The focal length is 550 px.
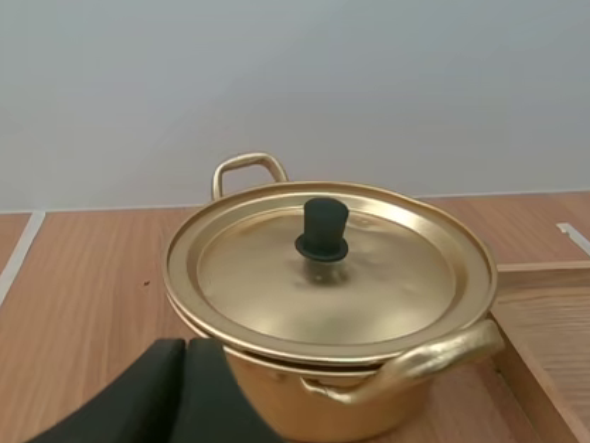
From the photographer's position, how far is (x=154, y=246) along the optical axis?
437 millimetres

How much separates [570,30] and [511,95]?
66mm

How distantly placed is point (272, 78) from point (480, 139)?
197 mm

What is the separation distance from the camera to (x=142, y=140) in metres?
0.465

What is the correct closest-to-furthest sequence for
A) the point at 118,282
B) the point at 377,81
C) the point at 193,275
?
the point at 193,275 < the point at 118,282 < the point at 377,81

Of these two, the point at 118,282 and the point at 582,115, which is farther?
the point at 582,115

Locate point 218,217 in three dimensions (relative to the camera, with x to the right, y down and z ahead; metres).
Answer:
(-0.047, -0.003, 0.334)

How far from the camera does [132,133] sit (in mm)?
461

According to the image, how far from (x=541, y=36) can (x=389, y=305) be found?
0.322 meters

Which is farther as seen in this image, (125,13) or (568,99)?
(568,99)

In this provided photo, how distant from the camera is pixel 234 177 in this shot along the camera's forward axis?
495 millimetres

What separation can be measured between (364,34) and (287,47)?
62 mm

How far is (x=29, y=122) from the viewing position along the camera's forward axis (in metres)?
0.443

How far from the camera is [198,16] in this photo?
420mm

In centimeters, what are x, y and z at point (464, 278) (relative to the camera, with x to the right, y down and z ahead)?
(8.4, 2.8, 28.2)

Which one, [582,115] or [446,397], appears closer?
[446,397]

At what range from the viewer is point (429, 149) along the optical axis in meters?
0.507

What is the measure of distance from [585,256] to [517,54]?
0.568 feet

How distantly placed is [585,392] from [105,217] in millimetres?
378

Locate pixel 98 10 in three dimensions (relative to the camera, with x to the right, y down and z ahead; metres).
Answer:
(-0.150, -0.161, 0.407)

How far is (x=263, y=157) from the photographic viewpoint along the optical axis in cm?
37.3

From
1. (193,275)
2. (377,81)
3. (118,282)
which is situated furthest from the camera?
(377,81)

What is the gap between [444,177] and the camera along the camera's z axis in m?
0.524
